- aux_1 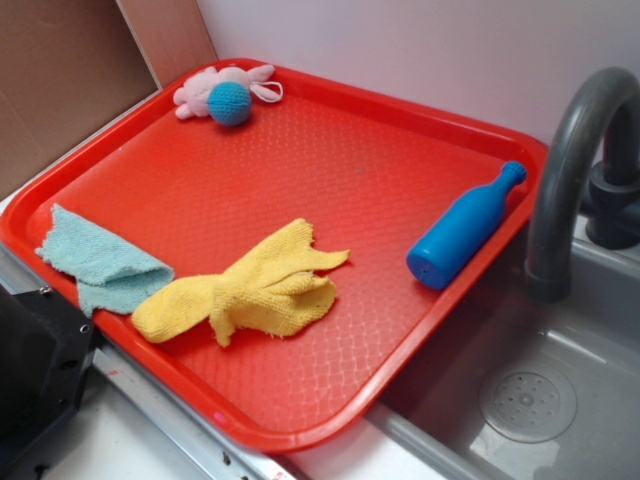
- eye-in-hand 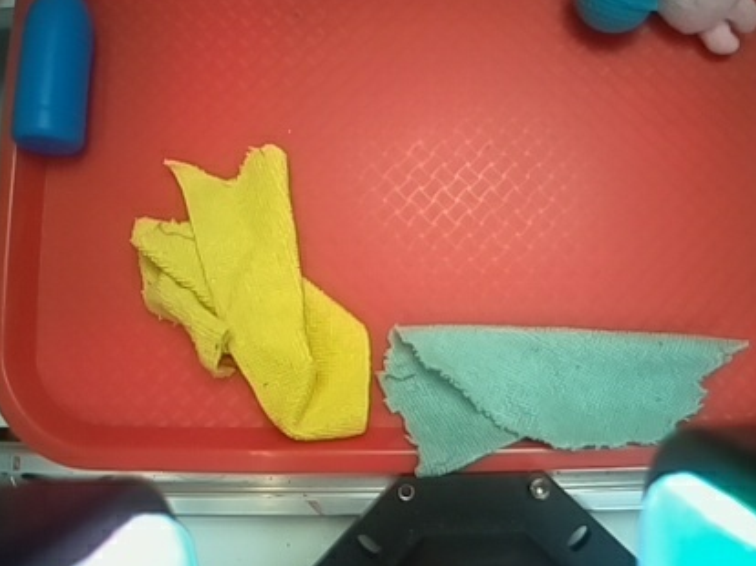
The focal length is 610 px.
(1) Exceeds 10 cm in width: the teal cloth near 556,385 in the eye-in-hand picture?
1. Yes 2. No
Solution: 2.
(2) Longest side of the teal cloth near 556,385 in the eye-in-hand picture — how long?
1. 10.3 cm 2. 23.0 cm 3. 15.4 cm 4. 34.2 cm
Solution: 3.
